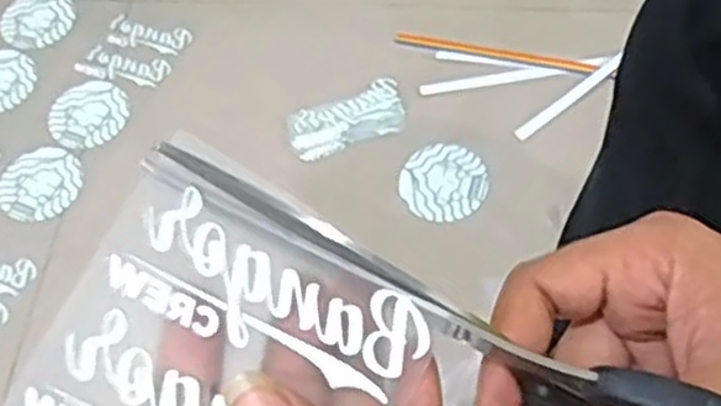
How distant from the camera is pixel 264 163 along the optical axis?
708 millimetres

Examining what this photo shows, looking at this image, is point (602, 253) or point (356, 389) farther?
point (602, 253)

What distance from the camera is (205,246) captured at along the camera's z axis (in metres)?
0.240

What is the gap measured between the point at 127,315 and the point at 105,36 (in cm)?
61.7

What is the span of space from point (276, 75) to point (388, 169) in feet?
0.435

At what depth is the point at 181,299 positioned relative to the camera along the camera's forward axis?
23.6 cm

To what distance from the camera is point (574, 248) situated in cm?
28.5

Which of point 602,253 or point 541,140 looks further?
point 541,140

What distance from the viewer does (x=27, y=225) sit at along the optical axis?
71.4 centimetres

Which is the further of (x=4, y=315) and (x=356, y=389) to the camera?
(x=4, y=315)

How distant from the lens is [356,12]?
0.785 m

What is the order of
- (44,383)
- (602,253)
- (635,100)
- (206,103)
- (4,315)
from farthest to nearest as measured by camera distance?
(206,103) → (4,315) → (635,100) → (602,253) → (44,383)

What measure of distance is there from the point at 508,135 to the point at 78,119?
1.177ft

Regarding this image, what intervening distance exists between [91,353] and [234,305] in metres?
0.038

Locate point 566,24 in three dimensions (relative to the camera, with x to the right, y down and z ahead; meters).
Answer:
(0.179, -0.155, 0.765)

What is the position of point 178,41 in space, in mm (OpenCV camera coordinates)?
(-159, -141, 783)

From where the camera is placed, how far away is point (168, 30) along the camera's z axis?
31.16 inches

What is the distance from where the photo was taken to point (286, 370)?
0.789ft

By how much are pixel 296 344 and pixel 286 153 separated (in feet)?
1.576

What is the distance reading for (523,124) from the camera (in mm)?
711

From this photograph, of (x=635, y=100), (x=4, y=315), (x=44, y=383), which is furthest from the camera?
(x=4, y=315)

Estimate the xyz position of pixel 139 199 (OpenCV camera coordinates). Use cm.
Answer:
(-5.8, -0.1, 23.8)

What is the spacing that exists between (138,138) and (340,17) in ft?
0.667
